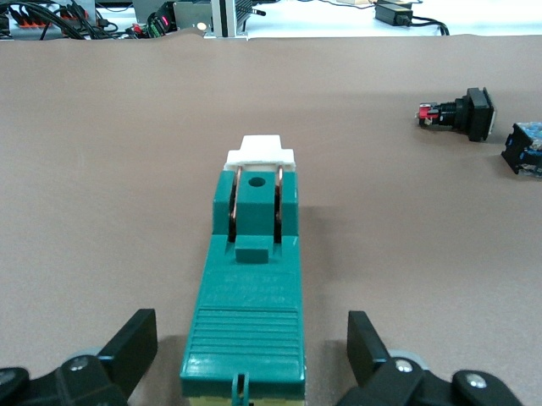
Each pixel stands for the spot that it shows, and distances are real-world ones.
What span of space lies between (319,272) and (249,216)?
56mm

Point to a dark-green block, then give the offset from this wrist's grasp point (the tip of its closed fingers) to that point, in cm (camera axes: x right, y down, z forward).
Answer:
[255,279], offset (0.3, -3.1, -2.5)

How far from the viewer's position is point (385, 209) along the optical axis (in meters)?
0.227

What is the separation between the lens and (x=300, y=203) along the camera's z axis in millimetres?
233

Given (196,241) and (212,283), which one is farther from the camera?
(196,241)

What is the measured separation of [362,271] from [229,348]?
96 millimetres

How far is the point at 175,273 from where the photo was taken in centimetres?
18.4

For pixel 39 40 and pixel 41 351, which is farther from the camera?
pixel 39 40

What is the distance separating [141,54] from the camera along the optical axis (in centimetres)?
52.5

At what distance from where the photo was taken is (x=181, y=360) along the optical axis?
14.5 centimetres

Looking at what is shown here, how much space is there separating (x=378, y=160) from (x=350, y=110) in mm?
104

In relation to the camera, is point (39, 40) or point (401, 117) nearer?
point (401, 117)

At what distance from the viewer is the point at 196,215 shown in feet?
0.731

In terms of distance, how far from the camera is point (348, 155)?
284 mm

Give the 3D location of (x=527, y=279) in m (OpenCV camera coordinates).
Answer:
(0.140, 0.040, 0.180)

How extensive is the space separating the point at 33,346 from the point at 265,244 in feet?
0.384

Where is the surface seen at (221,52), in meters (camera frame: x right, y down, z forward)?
(-0.086, -0.254, 0.536)

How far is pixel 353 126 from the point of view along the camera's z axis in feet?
1.071
